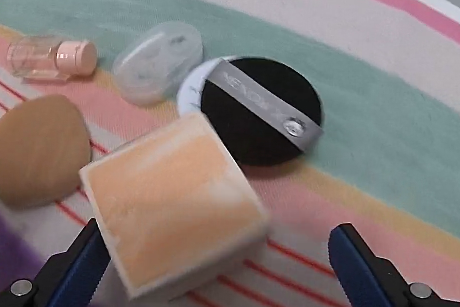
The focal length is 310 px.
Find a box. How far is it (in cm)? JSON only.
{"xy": [177, 216], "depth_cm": 9.9}
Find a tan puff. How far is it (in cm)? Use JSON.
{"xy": [38, 156], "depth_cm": 14.6}
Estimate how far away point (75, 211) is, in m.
0.15
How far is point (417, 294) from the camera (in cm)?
6.7
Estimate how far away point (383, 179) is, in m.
0.15
